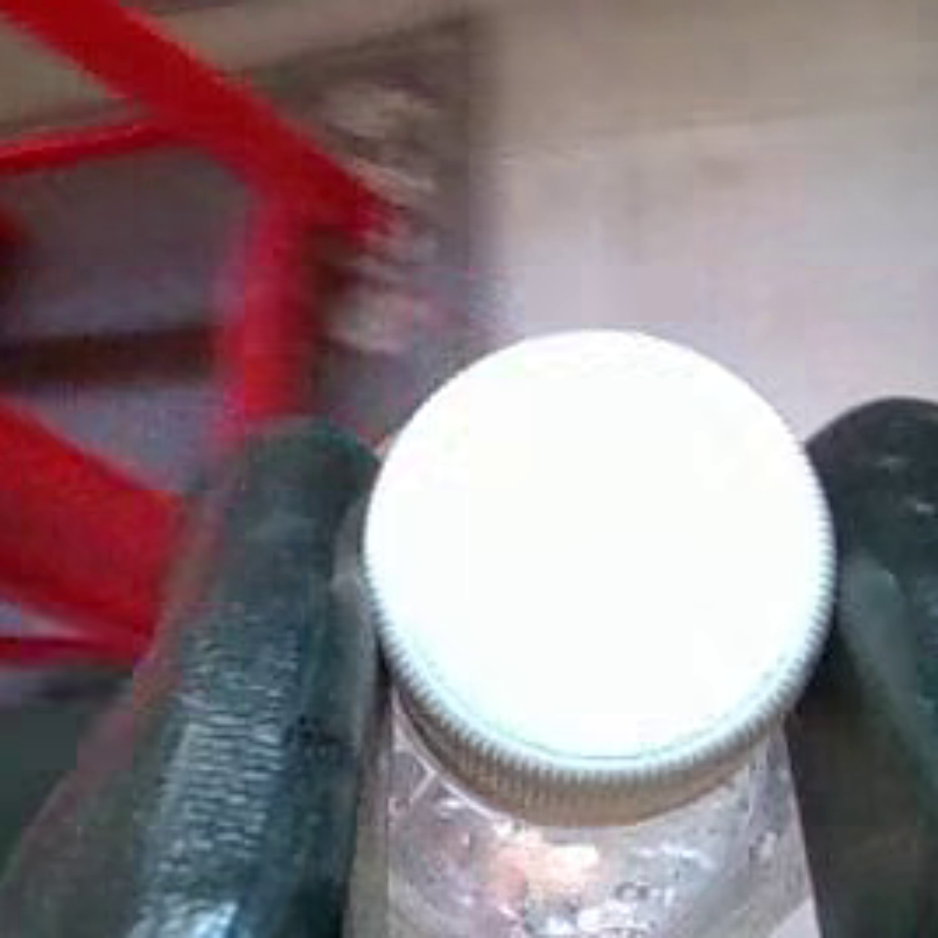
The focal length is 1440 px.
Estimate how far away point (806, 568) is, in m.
0.082
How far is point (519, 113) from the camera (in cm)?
94.1
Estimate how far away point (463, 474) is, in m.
0.086
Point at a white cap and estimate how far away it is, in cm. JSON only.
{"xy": [596, 519], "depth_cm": 8.4}
